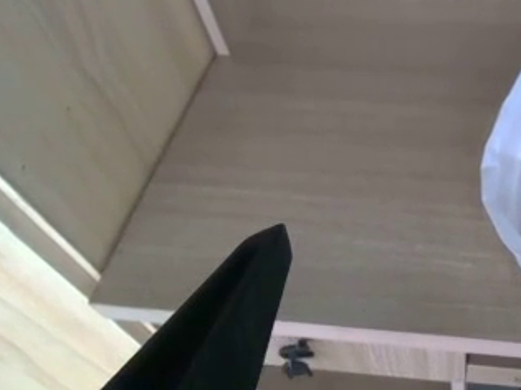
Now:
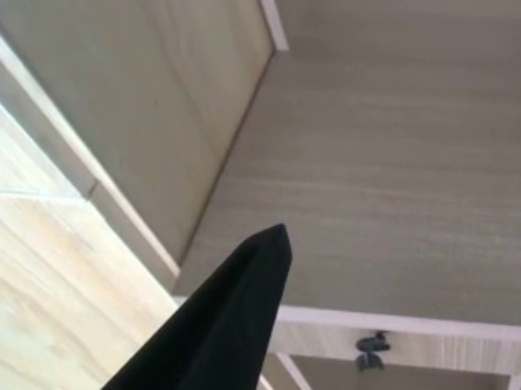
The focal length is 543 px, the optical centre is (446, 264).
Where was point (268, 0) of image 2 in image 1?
[204, 6]
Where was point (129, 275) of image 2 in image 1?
[47, 282]
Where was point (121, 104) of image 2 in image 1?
[23, 113]
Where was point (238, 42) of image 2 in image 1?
[170, 47]
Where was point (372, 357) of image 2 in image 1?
[298, 364]
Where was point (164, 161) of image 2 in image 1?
[79, 168]
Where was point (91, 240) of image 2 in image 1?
[0, 248]
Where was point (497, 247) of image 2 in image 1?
[419, 254]
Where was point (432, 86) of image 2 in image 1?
[370, 91]
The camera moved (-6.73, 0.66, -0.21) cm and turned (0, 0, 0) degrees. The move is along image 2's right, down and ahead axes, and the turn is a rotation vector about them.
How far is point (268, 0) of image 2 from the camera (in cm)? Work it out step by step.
Same point in image 1: (204, 6)
Lens distortion: too large to triangulate
Estimated depth ≈ 56.5 cm
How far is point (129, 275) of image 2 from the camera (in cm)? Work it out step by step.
Same point in image 1: (47, 282)
Lens distortion: small
With the camera's turn undone = (47, 282) rotated by (0, 0, 0) degrees = (47, 282)
Parallax in x = 47 − 129 = -82 px
Pixels from centre = 47 − 446 = -399 px
Depth = (focal length × move right − pixels from centre × move ahead) / parallax = (543 × (-6.73) − (-399) × (-0.21)) / (-82) = (-3654.39 − 83.79) / (-82) = -3738.18 / (-82) = 45.6 cm
